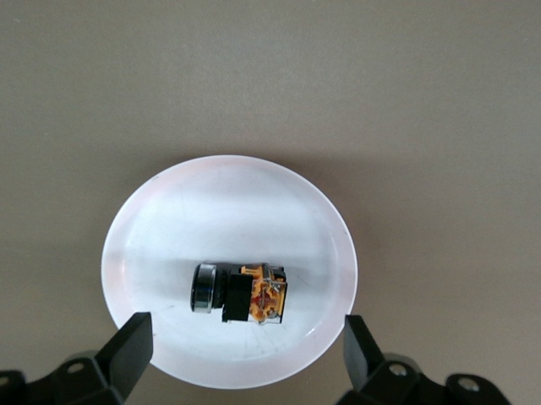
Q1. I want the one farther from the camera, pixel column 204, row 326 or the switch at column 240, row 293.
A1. pixel column 204, row 326

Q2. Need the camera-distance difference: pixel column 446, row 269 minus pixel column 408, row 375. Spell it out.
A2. six inches

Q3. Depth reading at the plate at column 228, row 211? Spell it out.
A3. nine inches

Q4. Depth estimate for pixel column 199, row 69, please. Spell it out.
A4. nine inches

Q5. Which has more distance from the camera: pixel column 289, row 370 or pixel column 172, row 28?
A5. pixel column 289, row 370

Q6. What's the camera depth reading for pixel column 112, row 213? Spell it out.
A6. ten inches

